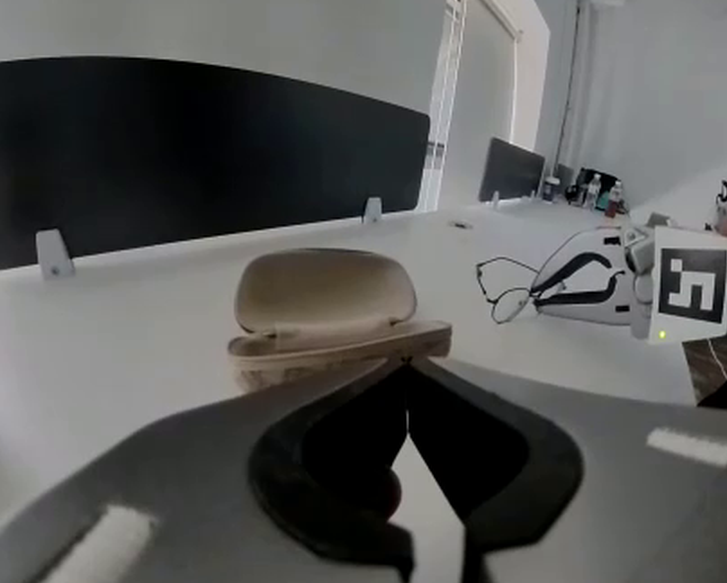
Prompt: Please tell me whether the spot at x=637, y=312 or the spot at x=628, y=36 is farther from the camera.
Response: The spot at x=628, y=36 sits farther back.

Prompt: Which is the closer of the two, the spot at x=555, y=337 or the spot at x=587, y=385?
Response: The spot at x=587, y=385.

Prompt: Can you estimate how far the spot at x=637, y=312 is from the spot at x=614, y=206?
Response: Approximately 151.4 centimetres.

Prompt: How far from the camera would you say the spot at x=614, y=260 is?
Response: 18.5 centimetres or so.

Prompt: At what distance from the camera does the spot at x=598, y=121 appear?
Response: 180.2 centimetres or so.

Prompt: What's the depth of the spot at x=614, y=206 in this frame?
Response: Approximately 106.5 centimetres.

